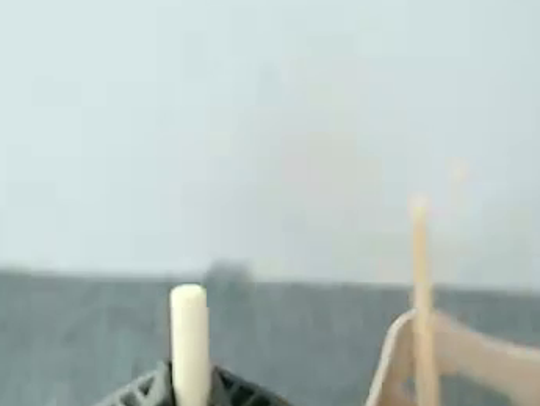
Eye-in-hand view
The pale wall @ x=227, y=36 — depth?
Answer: Roughly 16.8 in.
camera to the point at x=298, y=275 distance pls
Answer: Roughly 21.4 in.
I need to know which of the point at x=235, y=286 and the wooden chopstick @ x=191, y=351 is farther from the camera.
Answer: The point at x=235, y=286.
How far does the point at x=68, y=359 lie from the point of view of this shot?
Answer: Roughly 16.6 in.
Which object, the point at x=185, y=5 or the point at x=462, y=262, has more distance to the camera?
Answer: The point at x=462, y=262.
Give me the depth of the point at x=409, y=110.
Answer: Roughly 18.1 in.
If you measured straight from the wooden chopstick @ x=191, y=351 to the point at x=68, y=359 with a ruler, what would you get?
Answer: Roughly 12.7 in.
